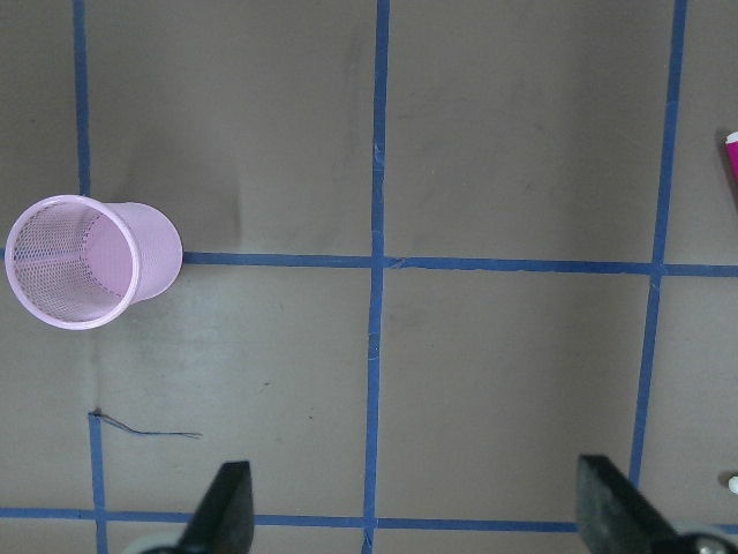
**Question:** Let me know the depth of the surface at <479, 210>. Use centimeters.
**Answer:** Somewhere near 44.9 centimeters.

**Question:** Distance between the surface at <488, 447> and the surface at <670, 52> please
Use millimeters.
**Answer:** Approximately 363 millimeters.

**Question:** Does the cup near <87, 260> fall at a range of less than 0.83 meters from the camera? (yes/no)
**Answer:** yes

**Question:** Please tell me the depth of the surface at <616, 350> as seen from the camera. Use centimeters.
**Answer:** The depth is 46.6 centimeters.

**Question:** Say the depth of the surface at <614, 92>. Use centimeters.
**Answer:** It's roughly 43.4 centimeters from the lens.

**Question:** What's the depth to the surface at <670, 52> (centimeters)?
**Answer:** That's 42.9 centimeters.

